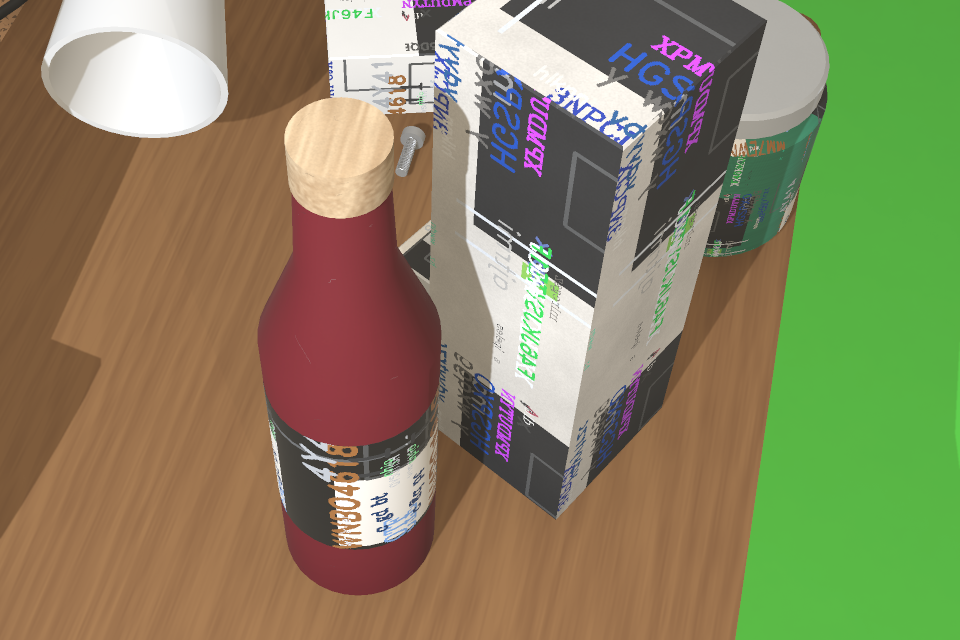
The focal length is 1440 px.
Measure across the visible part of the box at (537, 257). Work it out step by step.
True size ≈ 10.0 cm
Opposite edges: (430, 255), (701, 261)
Size in pixels = √((701 - 430)² + (261 - 255)²) = 271 px
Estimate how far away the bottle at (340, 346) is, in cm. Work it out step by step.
True size ≈ 5.8 cm
Opposite edges: (260, 358), (440, 333)
Size in pixels = √((440 - 260)² + (358 - 333)²) = 182 px
Depth = focal length × true size / size in pixels = 1440 × 5.8 / 182 = 45.9 cm
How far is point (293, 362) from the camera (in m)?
0.449
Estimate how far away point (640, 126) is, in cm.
41.1
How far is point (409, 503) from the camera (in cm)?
52.1
